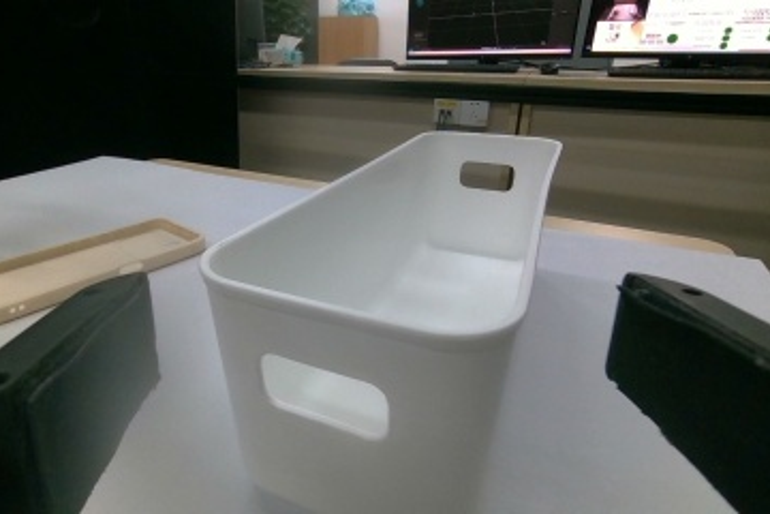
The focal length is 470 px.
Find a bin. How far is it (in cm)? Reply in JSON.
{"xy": [388, 322], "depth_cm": 11.4}
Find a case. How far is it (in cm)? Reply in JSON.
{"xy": [75, 266], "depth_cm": 36.2}
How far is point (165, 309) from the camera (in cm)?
30.3
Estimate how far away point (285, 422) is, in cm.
15.0
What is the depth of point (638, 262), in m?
0.36
